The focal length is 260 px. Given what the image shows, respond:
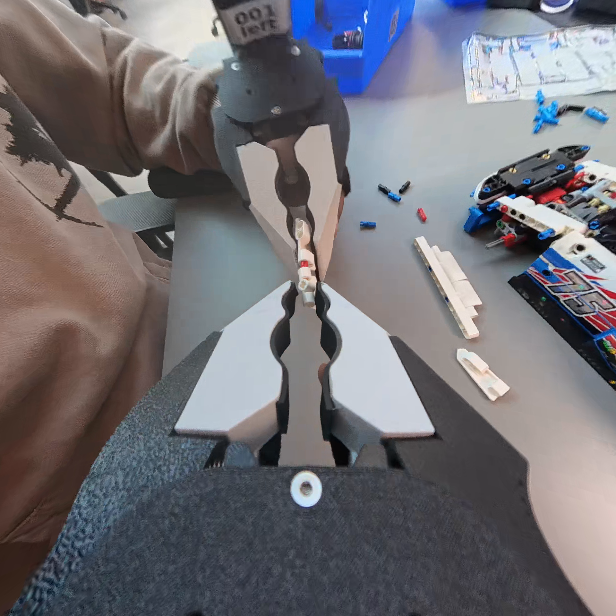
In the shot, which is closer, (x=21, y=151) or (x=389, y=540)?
(x=389, y=540)

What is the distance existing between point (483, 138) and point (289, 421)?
14.55 inches

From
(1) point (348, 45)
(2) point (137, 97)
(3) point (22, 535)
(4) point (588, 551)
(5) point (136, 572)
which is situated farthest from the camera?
(1) point (348, 45)

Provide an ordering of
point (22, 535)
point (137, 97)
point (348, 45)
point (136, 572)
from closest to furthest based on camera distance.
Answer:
point (136, 572) → point (22, 535) → point (137, 97) → point (348, 45)

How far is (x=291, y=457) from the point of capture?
0.599 ft

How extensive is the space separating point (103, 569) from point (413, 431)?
63mm

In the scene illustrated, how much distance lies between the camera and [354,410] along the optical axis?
0.068 metres

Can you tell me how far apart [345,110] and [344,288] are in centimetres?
13.2

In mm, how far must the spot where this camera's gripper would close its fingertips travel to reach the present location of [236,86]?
143

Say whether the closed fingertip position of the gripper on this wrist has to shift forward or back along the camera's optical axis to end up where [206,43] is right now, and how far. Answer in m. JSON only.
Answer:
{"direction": "forward", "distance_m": 0.402}

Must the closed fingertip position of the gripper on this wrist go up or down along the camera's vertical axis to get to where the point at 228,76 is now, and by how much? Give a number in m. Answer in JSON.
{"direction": "up", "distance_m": 0.141}

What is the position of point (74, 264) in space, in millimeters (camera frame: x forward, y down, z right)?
(197, -33, -178)

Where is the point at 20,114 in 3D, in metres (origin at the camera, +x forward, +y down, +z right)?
(0.195, -0.146, -0.217)

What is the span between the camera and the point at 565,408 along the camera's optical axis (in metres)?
0.171

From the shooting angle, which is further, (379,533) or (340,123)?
(340,123)

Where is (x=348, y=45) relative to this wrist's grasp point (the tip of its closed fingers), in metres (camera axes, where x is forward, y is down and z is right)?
(0.261, -0.406, 0.065)

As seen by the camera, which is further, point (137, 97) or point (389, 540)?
point (137, 97)

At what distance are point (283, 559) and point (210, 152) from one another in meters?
0.333

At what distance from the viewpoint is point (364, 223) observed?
262 millimetres

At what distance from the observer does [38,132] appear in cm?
20.6

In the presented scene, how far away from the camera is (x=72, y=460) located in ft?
0.634

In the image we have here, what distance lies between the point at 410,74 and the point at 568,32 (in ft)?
0.731

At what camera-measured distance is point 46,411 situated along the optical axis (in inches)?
6.88

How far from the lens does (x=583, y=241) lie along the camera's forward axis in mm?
172

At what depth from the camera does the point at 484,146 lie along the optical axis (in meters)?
0.292

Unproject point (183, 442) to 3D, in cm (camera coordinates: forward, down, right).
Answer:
(6.1, 3.2, -2.9)

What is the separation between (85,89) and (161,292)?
0.712 feet
